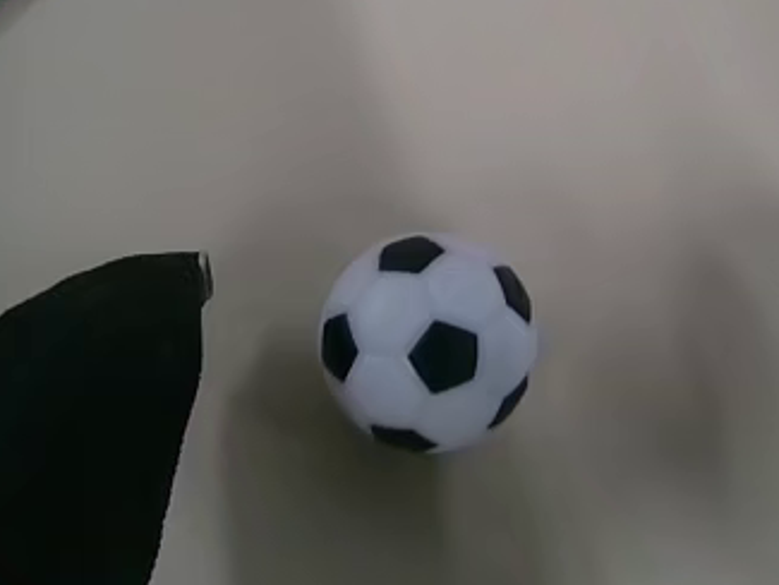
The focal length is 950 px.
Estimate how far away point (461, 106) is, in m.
0.13
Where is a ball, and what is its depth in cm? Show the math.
Pixel: (427, 339)
Edge pixels: (319, 344), (538, 344)
Span in the image = 538 - 319 = 219 px
Physical span ≈ 2.3 cm
Depth = focal length × physical span / span in the image = 950 × 2.3 / 219 = 10.0 cm
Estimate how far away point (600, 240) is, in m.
0.12
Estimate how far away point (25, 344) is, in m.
0.07
